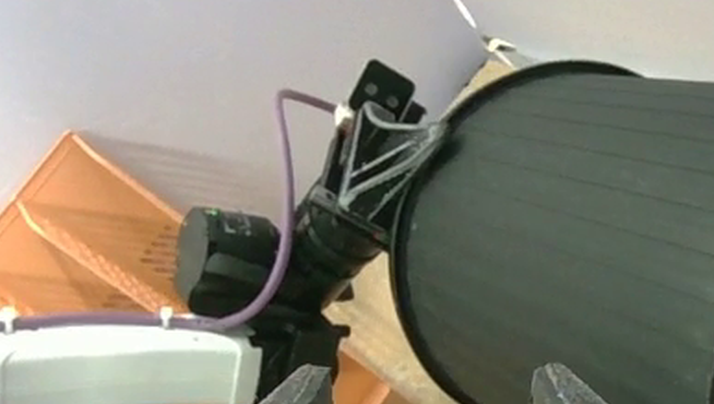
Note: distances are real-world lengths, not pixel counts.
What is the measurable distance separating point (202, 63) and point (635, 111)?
1.931 feet

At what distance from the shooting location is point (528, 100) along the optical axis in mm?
404

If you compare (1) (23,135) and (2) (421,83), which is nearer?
(1) (23,135)

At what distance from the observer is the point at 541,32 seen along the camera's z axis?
2.778 ft

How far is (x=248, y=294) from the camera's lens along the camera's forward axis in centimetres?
53.3

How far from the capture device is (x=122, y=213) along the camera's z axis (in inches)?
32.86

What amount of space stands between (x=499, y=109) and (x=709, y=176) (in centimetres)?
18.3

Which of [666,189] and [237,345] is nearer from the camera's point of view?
[666,189]

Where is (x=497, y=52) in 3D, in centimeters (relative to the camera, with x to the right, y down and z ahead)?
(16.7, -17.4, 95.1)

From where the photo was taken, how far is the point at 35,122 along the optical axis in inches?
30.62

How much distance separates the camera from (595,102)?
1.164 ft

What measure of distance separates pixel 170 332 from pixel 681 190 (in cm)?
37.3

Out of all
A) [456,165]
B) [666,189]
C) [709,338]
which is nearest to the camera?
[709,338]

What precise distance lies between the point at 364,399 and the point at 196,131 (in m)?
0.34

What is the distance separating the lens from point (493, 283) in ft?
1.15

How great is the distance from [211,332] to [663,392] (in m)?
0.37

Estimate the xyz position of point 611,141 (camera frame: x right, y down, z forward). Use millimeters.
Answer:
(102, -24, 314)

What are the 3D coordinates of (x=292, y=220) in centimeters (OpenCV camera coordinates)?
(-4.3, 1.4, 55.6)

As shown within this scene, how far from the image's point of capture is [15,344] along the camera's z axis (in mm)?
486

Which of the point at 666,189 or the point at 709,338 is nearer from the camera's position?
the point at 709,338

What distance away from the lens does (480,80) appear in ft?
3.08

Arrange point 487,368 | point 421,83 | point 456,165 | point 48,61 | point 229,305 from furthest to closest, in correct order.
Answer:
1. point 421,83
2. point 48,61
3. point 229,305
4. point 456,165
5. point 487,368

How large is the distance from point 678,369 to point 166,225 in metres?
0.69
